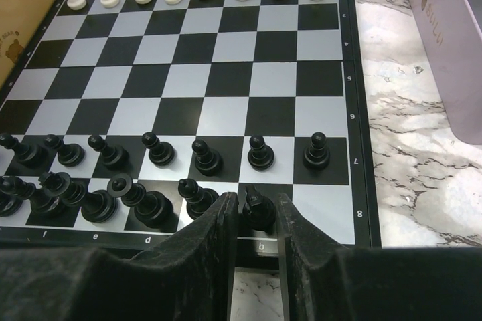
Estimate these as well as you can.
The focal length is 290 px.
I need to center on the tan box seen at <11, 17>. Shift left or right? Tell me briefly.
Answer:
Hmm, left.
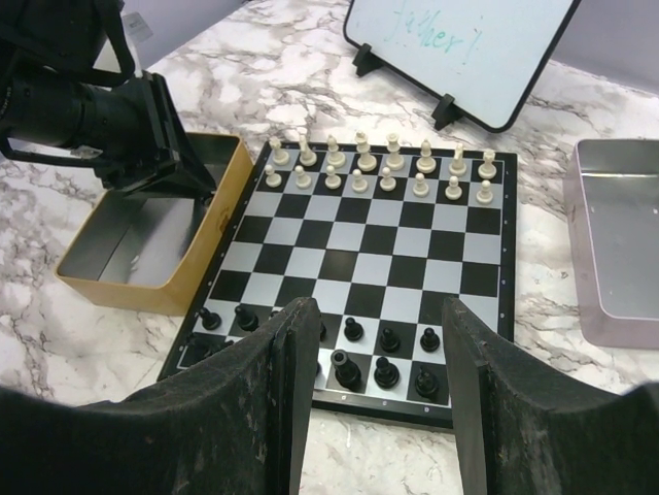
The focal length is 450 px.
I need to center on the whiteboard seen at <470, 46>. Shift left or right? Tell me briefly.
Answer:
Hmm, right.
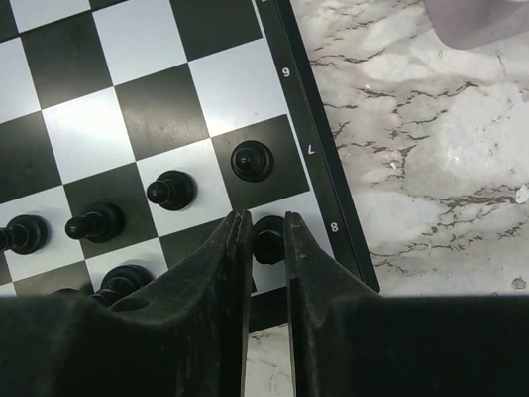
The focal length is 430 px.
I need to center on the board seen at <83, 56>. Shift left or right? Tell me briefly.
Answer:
Hmm, left.
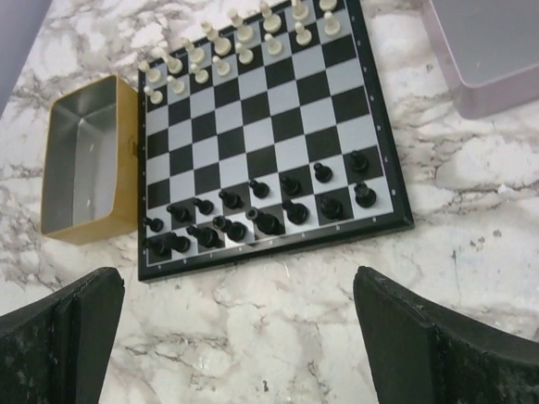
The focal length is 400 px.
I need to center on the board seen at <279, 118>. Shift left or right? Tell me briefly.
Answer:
Hmm, right.
